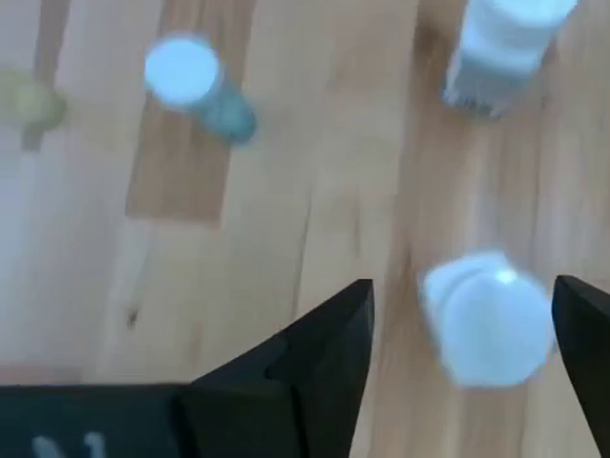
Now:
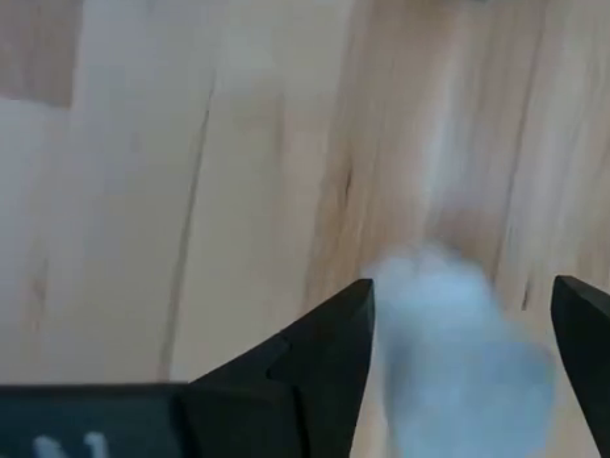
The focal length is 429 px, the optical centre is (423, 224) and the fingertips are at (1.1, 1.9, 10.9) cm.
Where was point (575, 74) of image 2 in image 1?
[571, 162]
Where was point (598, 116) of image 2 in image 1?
[594, 189]
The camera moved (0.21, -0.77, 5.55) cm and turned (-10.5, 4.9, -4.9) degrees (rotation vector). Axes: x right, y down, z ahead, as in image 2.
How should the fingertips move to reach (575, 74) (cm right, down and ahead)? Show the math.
Same point in image 1: (571, 162)
Lens distortion: small
With the camera's turn undone = (571, 162) rotated by (10.5, -4.9, 4.9) degrees = (544, 93)
Shift in x = 544 - 575 = -31 px
Pixels from centre = 544 - 423 = 121 px
Depth = (focal length * move right - pixels from centre * move ahead) / shift = (429 * 0.21 - 121 * 5.55) / (-31) = (90.09 - 671.55) / (-31) = -581.46 / (-31) = 18.8 cm
Right of the camera = (x - centre x) * depth / focal length = (575 - 423) * 18.8 / 429 = 6.7 cm
Down from the camera = (y - centre y) * depth / focal length = (74 - 224) * 18.8 / 429 = -6.6 cm
From the fingertips = (right, down, depth) - fingertips = (6.7, -6.6, 18.8) - (1.1, 1.9, 10.9) = (5.6, -8.5, 7.9) cm
Between the fingers? no
